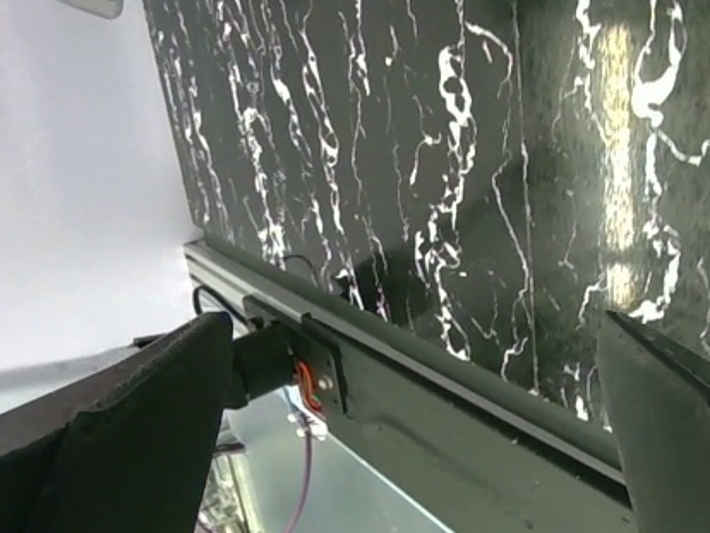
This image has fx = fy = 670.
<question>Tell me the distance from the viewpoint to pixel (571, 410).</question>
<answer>roughly 37.4 centimeters</answer>
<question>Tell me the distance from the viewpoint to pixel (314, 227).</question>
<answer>roughly 57.9 centimeters</answer>
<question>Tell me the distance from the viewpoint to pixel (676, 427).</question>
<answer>roughly 9.9 centimeters</answer>
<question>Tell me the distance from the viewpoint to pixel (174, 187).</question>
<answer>roughly 91.1 centimeters</answer>
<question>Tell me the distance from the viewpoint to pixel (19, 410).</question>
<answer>roughly 9.3 centimeters</answer>
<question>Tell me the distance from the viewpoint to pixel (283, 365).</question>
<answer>roughly 66.7 centimeters</answer>
